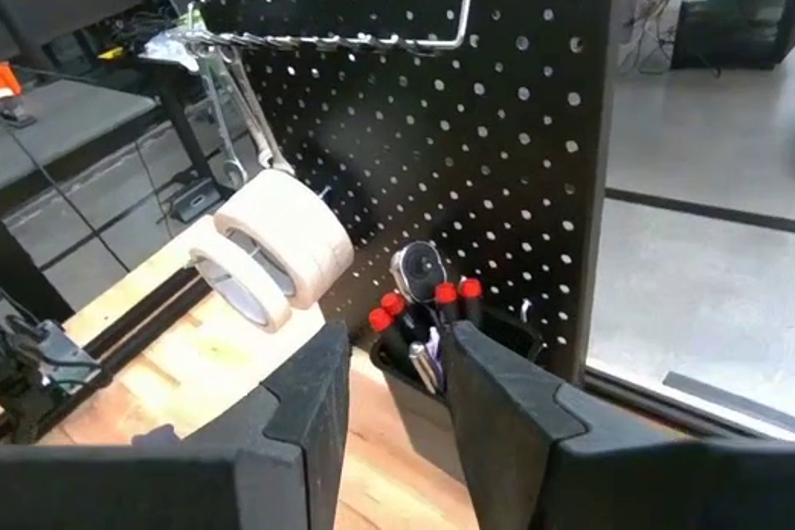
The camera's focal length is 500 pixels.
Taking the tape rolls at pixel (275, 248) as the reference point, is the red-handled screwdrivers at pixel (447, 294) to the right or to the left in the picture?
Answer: right
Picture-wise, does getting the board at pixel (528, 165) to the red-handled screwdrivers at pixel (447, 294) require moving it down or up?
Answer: down
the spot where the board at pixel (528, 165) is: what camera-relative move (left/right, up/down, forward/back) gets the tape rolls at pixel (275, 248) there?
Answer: right by 0.155 m / up by 0.044 m / back by 0.105 m
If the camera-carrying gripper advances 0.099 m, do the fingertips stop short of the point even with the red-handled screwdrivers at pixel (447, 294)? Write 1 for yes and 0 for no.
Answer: 1
